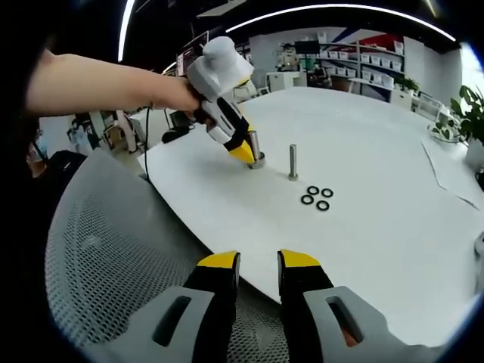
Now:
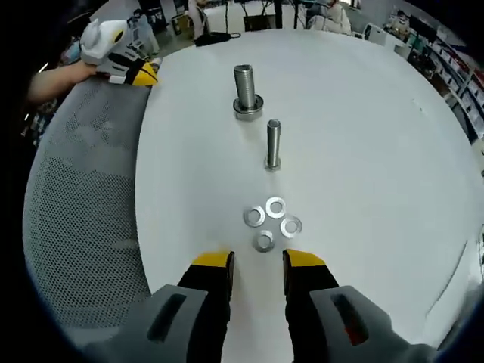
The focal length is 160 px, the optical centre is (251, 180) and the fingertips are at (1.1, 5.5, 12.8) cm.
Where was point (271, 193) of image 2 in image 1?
[306, 189]
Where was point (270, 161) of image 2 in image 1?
[293, 173]
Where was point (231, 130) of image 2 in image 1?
[254, 175]
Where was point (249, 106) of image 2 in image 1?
[257, 157]
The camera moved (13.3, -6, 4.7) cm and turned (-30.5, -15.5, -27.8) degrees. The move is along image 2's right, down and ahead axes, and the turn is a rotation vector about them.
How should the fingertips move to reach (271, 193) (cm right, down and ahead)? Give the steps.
Same point in image 1: (306, 189)
Lens distortion: small
Corrected for the turn = (306, 189) rotated by (30.5, 15.5, 27.8) degrees = (376, 141)
Parallax in x = 376 − 271 = 105 px
Pixels from centre = 376 − 251 = 125 px
Depth = (focal length × move right − pixels from centre × move ahead) / parallax = (160 × 13.3 − 125 × 4.7) / 105 = (2128 − 587.5) / 105 = 1540.5 / 105 = 14.7 cm
Right of the camera = (x − centre x) × depth / focal length = (271 − 251) × 14.7 / 160 = 1.8 cm
Down from the camera = (y − centre y) × depth / focal length = (193 − 180) × 14.7 / 160 = 1.2 cm
Offset = (right, down, depth) − fingertips = (1.8, 1.2, 14.7) − (1.1, 5.5, 12.8) = (0.7, -4.3, 1.9) cm
Would the fingertips close on that exact spot? no
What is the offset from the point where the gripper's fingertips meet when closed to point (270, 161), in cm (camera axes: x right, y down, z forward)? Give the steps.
Same point in image 1: (293, 173)
Lens distortion: small
Corrected for the turn = (293, 173) rotated by (30.5, 15.5, 27.8) degrees = (377, 114)
Parallax in x = 377 − 270 = 107 px
Pixels from centre = 377 − 251 = 126 px
Depth = (focal length × move right − pixels from centre × move ahead) / parallax = (160 × 13.3 − 126 × 4.7) / 107 = (2128 − 592.2) / 107 = 1535.8 / 107 = 14.4 cm
Right of the camera = (x − centre x) × depth / focal length = (270 − 251) × 14.4 / 160 = 1.7 cm
Down from the camera = (y − centre y) × depth / focal length = (161 − 180) × 14.4 / 160 = -1.7 cm
Offset = (right, down, depth) − fingertips = (1.7, -1.7, 14.4) − (1.1, 5.5, 12.8) = (0.6, -7.2, 1.6) cm
Would the fingertips close on that exact spot? no
